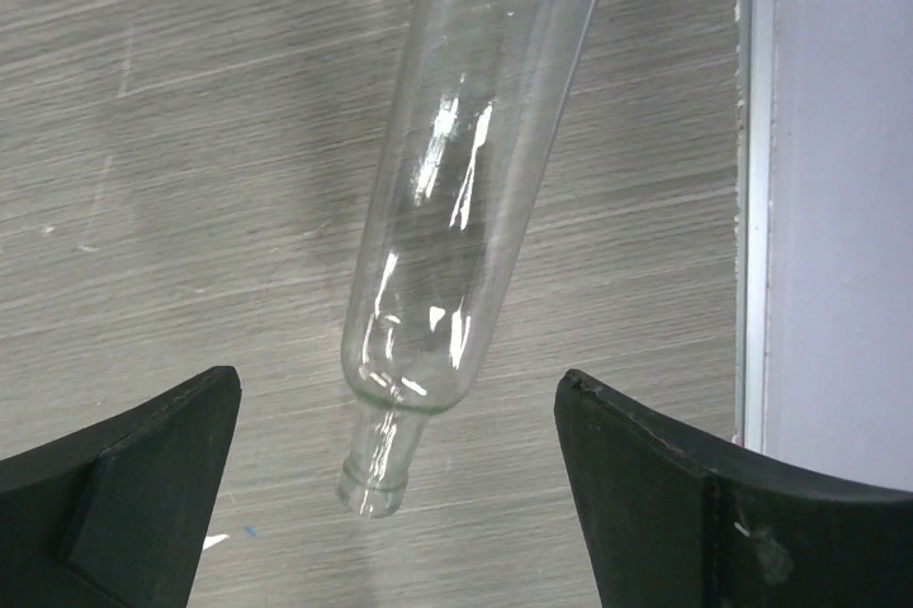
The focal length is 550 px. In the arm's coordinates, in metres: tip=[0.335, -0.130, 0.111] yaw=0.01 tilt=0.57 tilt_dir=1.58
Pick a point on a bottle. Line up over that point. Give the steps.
Bottle: pixel (490, 53)
Going straight down, the gripper lands at: (395, 285)
Gap right in the picture ~ 0.037 m
Gap up in the picture ~ 0.094 m
Picture right, in the arm's axes = (cos(yaw), sin(yaw)) = (cos(0.01), sin(0.01)) = (1.000, 0.010)
Picture up, in the arm's axes = (-sin(yaw), cos(yaw)) = (-0.010, 1.000)
Move = gap right * picture right + gap up * picture up = 0.037 * (1.000, 0.010) + 0.094 * (-0.010, 1.000) = (0.036, 0.094) m
New position = tip + move = (0.335, -0.130) + (0.036, 0.094) = (0.371, -0.036) m
Length of the move = sqrt(0.036**2 + 0.094**2) = 0.101 m
Lined up to begin with (within 0.02 m)? 0.101 >= 0.02, so no
